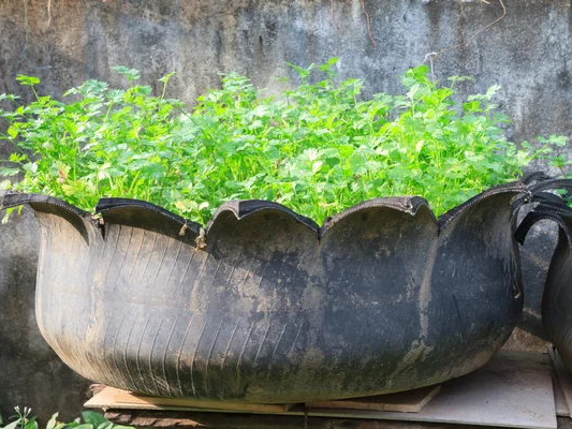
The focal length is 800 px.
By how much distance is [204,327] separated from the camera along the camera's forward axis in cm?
186

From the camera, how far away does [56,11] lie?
119 inches

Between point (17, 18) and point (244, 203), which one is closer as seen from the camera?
point (244, 203)

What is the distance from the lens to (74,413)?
128 inches

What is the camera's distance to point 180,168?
2.11 m

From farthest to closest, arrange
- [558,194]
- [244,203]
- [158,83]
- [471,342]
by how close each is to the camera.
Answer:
[158,83] > [558,194] > [471,342] > [244,203]

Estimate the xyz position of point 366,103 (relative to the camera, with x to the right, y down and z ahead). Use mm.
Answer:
(240, -331, 2383)

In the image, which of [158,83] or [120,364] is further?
[158,83]

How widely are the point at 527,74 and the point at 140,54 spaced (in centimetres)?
140

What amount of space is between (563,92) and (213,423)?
62.7 inches

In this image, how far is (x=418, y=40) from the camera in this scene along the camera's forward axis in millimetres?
2787

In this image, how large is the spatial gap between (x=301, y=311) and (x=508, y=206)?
624 mm

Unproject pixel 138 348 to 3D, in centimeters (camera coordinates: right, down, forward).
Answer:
(-35, 32, 191)

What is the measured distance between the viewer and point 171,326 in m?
1.88

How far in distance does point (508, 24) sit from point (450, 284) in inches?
45.5

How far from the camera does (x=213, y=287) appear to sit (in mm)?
1861

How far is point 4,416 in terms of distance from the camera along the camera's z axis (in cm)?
328

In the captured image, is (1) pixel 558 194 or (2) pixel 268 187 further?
(1) pixel 558 194

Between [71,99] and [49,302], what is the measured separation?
1.16 metres

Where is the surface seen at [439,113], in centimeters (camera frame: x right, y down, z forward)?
(39, -26, 204)

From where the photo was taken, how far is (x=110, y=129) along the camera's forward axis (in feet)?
7.13

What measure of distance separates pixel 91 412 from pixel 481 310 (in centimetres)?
160

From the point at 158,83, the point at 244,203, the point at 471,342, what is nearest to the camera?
the point at 244,203
